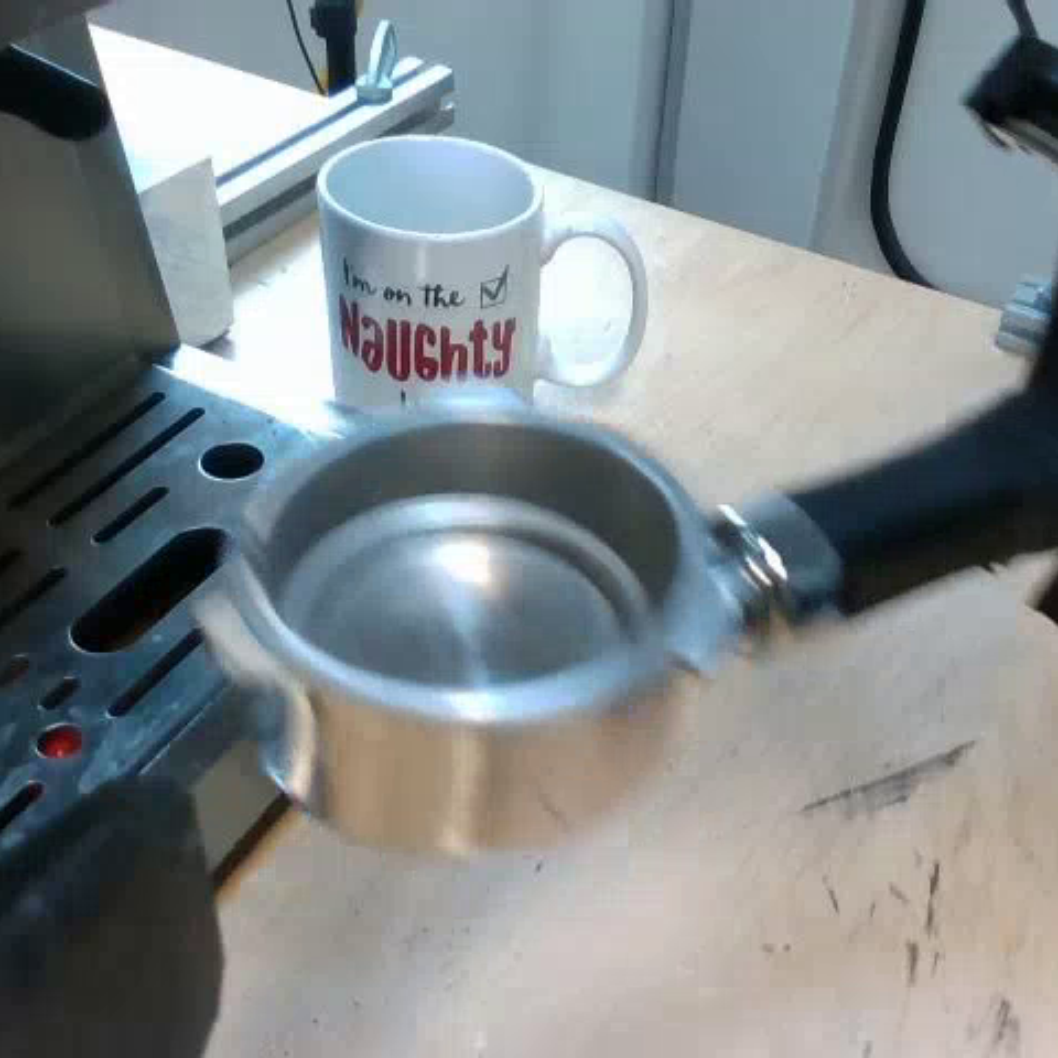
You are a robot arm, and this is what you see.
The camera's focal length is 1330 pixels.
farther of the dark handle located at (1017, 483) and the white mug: the white mug
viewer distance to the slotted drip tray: 345 mm
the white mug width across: 118 mm
